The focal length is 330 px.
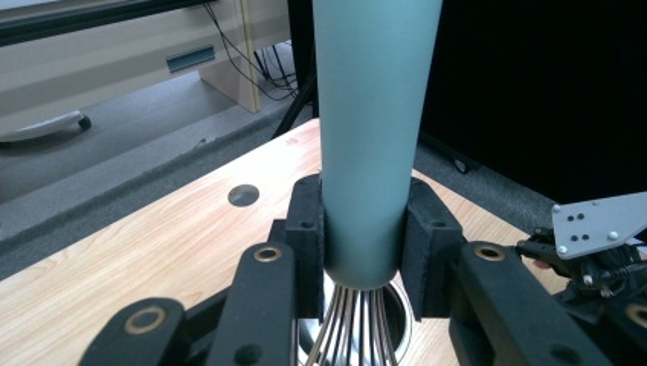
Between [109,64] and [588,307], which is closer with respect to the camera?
[588,307]

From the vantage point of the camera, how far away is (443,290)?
7.9 centimetres

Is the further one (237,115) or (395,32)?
(237,115)

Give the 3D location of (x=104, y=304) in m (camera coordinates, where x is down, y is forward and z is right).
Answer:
(0.145, 0.393, -0.263)

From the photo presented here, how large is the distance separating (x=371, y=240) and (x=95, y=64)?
1.422 metres

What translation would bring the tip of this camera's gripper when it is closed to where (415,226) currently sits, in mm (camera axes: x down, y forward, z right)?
(3, -31, 13)

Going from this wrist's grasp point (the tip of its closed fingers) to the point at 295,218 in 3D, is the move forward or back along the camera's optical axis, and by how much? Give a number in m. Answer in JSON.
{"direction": "back", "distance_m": 0.034}

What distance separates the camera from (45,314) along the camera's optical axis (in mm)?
383

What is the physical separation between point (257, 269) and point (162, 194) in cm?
141.5

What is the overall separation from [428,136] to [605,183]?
2.094 feet

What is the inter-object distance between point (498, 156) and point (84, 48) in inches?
59.92

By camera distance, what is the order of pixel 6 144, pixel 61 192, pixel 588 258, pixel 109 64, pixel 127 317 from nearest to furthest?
pixel 127 317 → pixel 588 258 → pixel 109 64 → pixel 61 192 → pixel 6 144

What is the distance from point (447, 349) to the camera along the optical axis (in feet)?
1.184

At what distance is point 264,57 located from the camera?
6.262 feet

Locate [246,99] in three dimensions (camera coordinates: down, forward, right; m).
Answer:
(-0.438, 1.739, -0.407)

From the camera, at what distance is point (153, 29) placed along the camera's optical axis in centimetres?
122.5

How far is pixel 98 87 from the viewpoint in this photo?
1208 mm

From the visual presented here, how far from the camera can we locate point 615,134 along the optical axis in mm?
947

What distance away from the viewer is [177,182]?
4.518ft

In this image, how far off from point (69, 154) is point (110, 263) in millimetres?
1388

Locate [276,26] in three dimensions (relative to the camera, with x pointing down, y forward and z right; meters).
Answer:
(-0.747, 1.573, -0.224)

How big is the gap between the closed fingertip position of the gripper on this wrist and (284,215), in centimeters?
39.2

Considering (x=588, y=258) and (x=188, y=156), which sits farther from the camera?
(x=188, y=156)

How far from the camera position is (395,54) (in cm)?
6.4

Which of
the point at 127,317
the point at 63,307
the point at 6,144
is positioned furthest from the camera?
the point at 6,144

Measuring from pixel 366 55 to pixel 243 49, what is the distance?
5.288 ft

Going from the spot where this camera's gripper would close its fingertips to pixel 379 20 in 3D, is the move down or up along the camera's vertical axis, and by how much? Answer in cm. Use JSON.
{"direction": "up", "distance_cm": 3.7}
